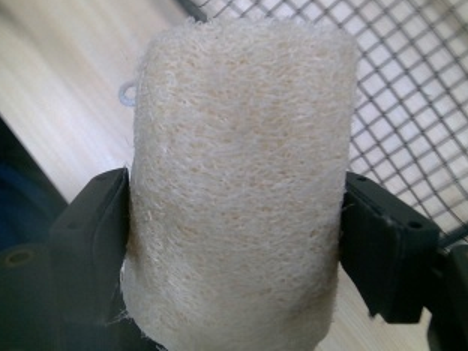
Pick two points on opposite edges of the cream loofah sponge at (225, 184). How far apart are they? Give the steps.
Physical span ~ 5.2 cm
Opposite edges: (131, 177), (343, 194)
Apparent span = sqrt((343 - 131)**2 + (194 - 177)**2) = 213 px
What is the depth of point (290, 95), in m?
0.066
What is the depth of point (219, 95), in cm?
6.7
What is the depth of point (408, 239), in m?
0.066
